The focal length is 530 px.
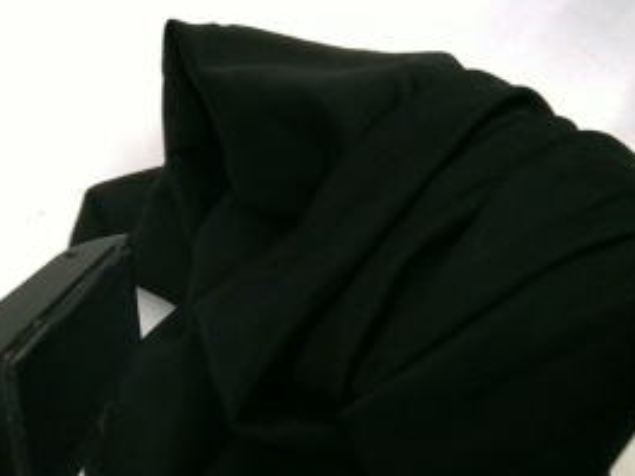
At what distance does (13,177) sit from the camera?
22.4 cm

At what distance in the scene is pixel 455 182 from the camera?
9.9 centimetres

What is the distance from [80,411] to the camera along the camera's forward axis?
76mm

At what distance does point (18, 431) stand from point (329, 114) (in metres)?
0.088

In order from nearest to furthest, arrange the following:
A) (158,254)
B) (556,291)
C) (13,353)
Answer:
1. (13,353)
2. (556,291)
3. (158,254)

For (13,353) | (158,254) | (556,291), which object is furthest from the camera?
(158,254)

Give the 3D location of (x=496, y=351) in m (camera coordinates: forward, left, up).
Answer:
(0.082, -0.028, -0.018)

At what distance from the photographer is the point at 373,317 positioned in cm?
9.3

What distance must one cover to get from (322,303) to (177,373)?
54 millimetres

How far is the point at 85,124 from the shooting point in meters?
0.240

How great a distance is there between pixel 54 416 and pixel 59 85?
0.743ft

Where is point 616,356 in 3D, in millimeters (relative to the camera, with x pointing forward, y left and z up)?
(82, -46, -18)

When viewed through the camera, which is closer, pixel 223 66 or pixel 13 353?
pixel 13 353

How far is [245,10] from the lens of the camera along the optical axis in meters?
0.282

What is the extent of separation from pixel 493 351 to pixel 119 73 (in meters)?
0.236

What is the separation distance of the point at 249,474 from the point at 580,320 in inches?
2.88

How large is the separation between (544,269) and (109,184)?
0.179 meters

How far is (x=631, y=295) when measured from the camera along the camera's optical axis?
81mm

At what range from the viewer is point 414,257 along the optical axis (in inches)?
3.76

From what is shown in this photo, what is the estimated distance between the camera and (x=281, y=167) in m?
0.135

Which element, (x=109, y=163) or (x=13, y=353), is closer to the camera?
(x=13, y=353)

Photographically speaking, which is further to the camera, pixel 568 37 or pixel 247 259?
pixel 568 37

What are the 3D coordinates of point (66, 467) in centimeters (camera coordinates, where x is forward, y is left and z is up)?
(7.1, 3.4, -3.1)
